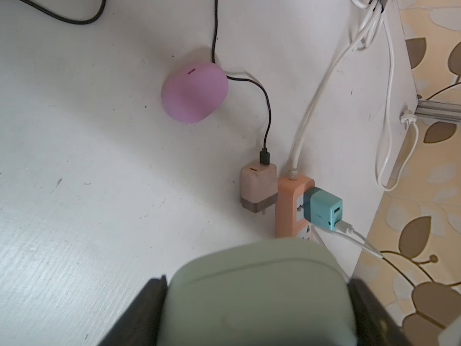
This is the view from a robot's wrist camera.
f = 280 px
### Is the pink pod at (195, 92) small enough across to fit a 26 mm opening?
no

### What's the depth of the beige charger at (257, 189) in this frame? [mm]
313 mm

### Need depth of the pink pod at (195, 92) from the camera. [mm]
232 mm

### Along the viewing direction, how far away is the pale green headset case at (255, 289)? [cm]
7.3 cm

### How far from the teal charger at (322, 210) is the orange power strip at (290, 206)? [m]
0.041 m

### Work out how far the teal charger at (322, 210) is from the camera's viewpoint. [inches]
13.8 in

